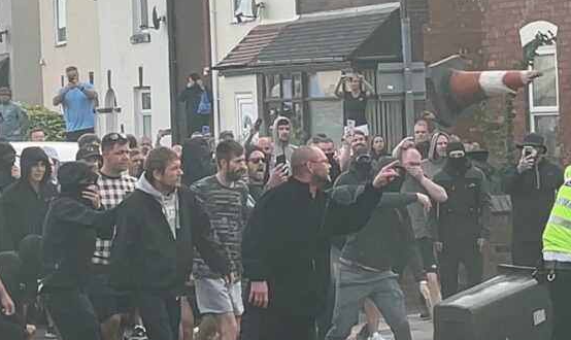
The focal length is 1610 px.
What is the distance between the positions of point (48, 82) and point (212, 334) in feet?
85.0

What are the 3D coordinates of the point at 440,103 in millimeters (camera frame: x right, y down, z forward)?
(1971, -845, 20423)

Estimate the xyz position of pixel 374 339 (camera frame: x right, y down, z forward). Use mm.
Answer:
(820, 1559, 14794)

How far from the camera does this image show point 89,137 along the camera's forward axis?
51.6ft

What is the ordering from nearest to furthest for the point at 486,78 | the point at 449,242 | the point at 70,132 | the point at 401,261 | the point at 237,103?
the point at 401,261, the point at 449,242, the point at 486,78, the point at 70,132, the point at 237,103

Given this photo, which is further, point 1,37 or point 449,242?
point 1,37

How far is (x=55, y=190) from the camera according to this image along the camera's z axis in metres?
14.4

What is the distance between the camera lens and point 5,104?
23195 mm

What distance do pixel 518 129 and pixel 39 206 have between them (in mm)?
10248

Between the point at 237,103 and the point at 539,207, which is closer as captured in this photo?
the point at 539,207

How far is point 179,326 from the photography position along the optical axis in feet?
39.2

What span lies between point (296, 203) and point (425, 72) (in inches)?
365

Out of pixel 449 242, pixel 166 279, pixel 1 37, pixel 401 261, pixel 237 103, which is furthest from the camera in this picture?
pixel 1 37

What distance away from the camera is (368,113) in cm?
2489

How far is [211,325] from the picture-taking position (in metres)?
12.5

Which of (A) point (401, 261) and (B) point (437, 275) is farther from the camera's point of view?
(B) point (437, 275)

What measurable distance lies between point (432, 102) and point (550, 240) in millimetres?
12484

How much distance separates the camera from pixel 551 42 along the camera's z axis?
21614 millimetres

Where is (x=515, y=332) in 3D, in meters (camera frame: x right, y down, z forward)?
(1.96, 1.38, 13.69)

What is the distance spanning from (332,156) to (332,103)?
9.70 m

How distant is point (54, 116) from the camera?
30.7m

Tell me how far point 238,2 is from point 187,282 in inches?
707

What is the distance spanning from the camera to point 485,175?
53.8ft
